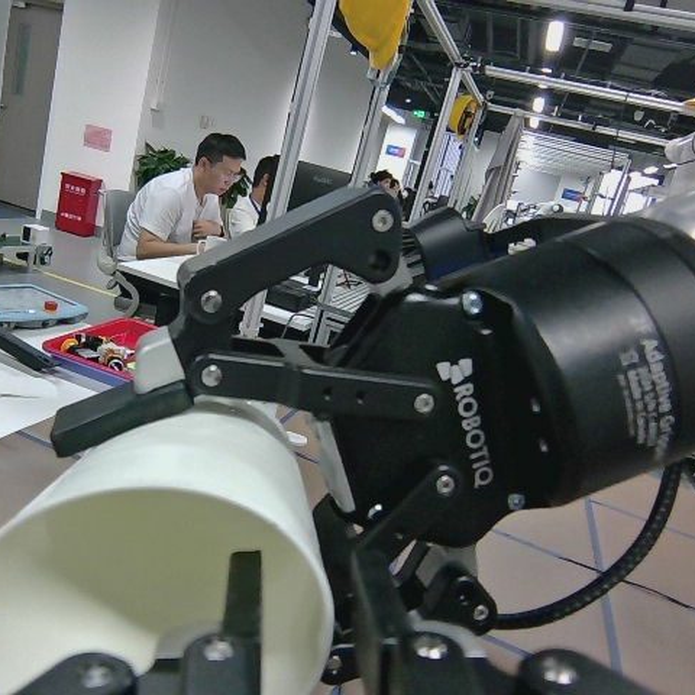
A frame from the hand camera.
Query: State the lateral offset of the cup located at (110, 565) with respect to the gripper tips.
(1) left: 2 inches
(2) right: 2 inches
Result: 1
